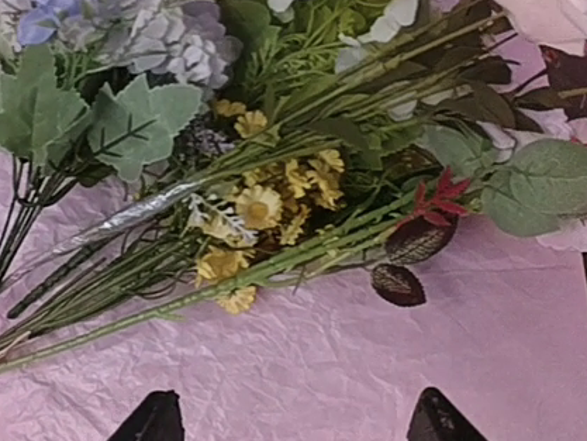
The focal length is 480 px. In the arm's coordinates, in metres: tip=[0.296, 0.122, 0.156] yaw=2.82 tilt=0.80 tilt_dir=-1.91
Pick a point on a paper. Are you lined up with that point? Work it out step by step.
Paper: pixel (299, 388)
Going straight down, the gripper lands at: (289, 374)
Gap right in the image ≈ 0.006 m
Gap up in the image ≈ -0.008 m
Image right, in the arm's axes = (cos(yaw), sin(yaw)) = (cos(2.82), sin(2.82)) = (-0.949, 0.316)
Image up, in the arm's axes = (-sin(yaw), cos(yaw)) = (-0.316, -0.949)
Move = gap right · image right + gap up · image up = 0.006 · (-0.949, 0.316) + (-0.008) · (-0.316, -0.949) = (-0.003, 0.009) m
Goal = tip + move = (0.296, 0.122) + (-0.003, 0.009) = (0.293, 0.131) m
Distance to move = √((-0.003)² + 0.009²) = 0.009 m
Lined up (within 0.02 m)? 0.009 < 0.02, so yes
